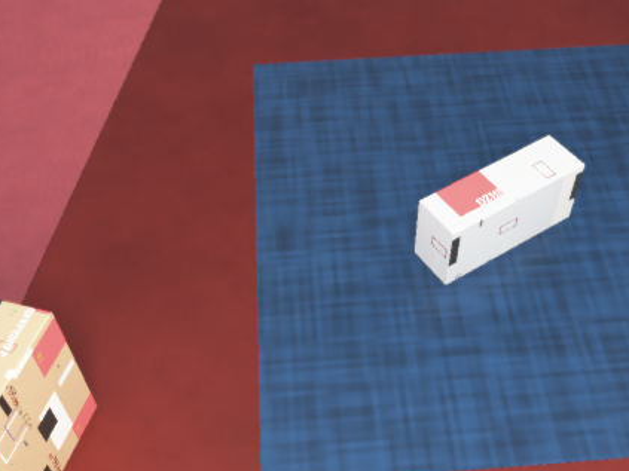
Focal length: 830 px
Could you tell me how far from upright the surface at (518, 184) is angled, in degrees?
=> roughly 90 degrees
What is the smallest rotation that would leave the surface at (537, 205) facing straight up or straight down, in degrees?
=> roughly 90 degrees
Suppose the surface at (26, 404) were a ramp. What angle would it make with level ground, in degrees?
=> roughly 90 degrees
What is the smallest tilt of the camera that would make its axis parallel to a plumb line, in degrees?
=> roughly 41 degrees
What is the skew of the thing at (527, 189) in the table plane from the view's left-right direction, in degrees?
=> roughly 32 degrees
